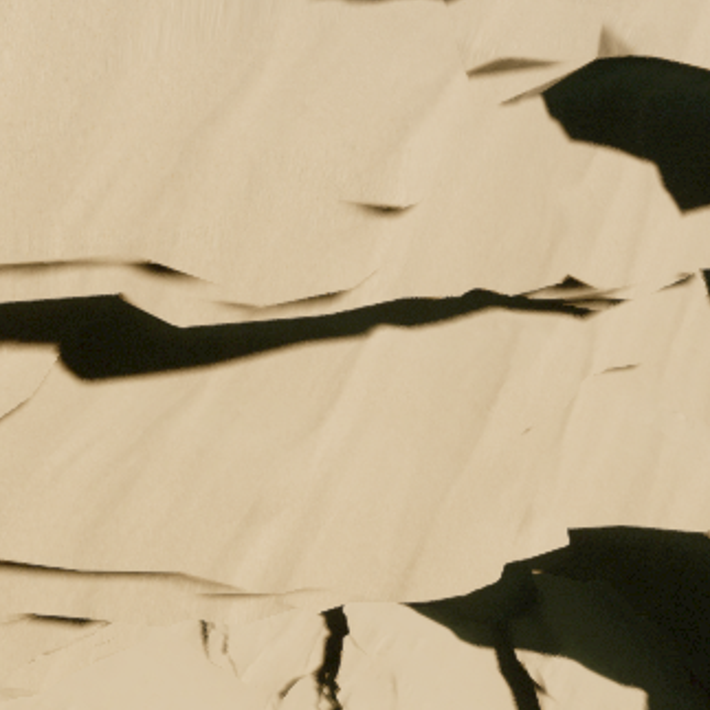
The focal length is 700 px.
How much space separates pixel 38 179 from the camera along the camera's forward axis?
5276 millimetres

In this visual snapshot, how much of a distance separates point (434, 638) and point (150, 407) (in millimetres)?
14597

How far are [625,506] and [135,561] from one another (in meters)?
6.01

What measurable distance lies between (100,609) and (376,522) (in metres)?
3.07

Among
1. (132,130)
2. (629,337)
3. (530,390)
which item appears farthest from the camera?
(629,337)

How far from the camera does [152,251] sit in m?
5.73

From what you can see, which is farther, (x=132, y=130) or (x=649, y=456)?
(x=649, y=456)

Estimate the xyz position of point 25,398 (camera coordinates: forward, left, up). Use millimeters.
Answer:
(6467, 3220, -428)

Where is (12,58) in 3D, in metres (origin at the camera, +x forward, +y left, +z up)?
(5.06, 2.69, 2.33)

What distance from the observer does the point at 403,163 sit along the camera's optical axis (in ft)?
20.9

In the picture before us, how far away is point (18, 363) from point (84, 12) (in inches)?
134

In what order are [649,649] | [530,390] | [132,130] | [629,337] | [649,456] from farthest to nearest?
[649,649] > [629,337] > [649,456] > [530,390] > [132,130]

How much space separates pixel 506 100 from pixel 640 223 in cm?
283

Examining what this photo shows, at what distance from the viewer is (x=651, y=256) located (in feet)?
31.8

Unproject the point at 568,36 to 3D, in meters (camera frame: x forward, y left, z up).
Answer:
(7.66, -2.18, 3.37)

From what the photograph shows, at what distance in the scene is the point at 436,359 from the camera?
28.6 feet

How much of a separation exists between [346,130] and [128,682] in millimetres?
16434

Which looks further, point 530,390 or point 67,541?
point 530,390

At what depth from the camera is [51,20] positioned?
201 inches

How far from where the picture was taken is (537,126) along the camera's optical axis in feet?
27.6

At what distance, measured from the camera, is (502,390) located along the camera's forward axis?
8.88m

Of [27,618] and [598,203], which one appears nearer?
[27,618]

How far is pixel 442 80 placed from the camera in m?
7.03
